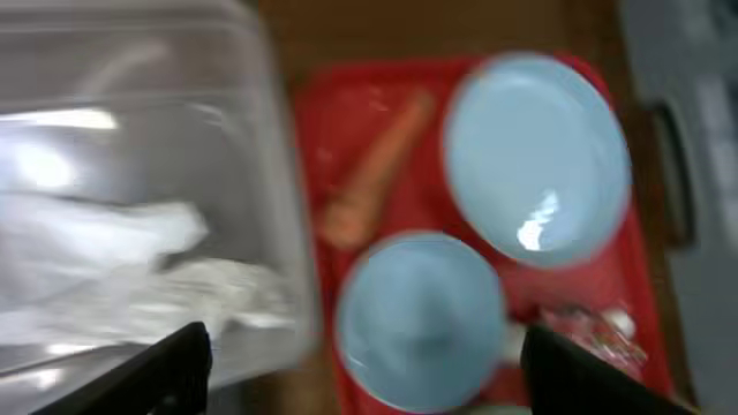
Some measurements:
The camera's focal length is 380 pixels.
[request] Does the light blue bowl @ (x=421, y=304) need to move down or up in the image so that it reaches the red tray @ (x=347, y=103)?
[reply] up
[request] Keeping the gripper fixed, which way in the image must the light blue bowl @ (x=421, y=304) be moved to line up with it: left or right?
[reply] left
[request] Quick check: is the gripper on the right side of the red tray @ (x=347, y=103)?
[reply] yes
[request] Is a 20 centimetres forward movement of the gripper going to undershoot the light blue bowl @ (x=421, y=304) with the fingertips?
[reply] no
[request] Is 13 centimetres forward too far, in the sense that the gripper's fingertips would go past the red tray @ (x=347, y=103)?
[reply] no
